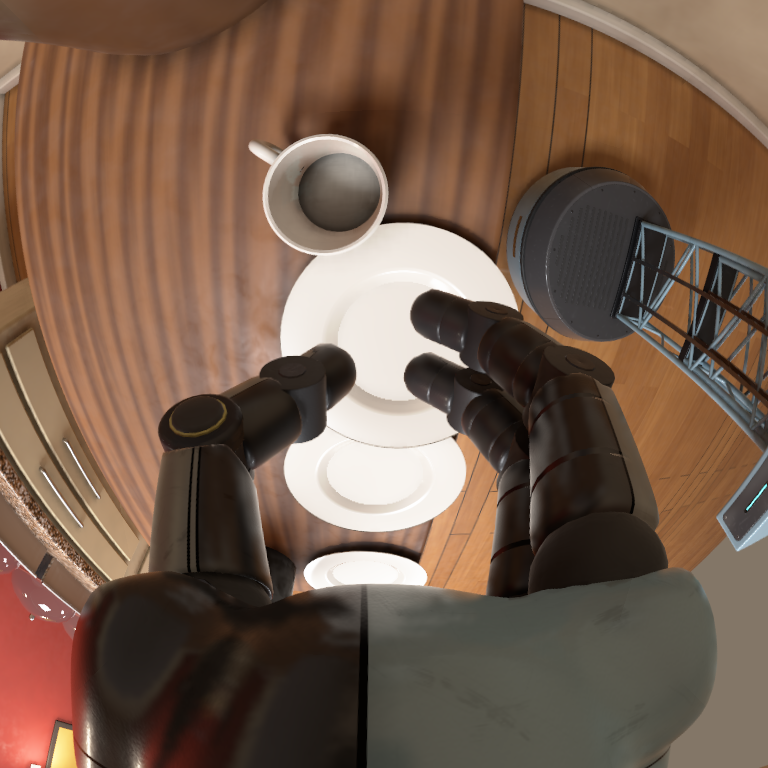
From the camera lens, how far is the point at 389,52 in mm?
218

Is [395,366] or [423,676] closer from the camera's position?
[423,676]

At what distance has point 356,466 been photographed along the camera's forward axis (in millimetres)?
481

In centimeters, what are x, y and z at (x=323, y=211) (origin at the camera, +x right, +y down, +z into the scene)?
(-5.8, -16.4, 30.1)

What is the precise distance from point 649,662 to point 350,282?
0.342m

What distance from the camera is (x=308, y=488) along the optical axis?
49.1 cm

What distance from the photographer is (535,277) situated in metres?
0.948

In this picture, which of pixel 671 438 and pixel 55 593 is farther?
pixel 671 438

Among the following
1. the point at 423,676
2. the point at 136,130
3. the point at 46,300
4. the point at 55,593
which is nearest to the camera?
the point at 423,676

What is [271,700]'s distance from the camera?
18 millimetres

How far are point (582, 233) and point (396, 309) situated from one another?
2.667ft

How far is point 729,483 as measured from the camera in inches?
82.68

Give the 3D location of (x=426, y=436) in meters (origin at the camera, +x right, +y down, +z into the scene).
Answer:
(0.052, 0.064, 0.418)

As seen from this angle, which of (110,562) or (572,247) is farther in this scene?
(110,562)

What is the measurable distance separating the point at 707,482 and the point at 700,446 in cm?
72.0

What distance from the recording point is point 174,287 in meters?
0.340

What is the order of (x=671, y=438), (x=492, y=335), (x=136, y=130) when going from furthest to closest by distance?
(x=671, y=438)
(x=136, y=130)
(x=492, y=335)

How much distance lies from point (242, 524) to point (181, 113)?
389mm

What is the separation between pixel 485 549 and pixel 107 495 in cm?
227.7

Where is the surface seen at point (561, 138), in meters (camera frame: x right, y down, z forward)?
(0.629, -0.870, 0.908)

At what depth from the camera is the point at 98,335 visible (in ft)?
1.204

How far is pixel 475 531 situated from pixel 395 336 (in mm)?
2057

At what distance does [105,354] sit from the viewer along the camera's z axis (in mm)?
383
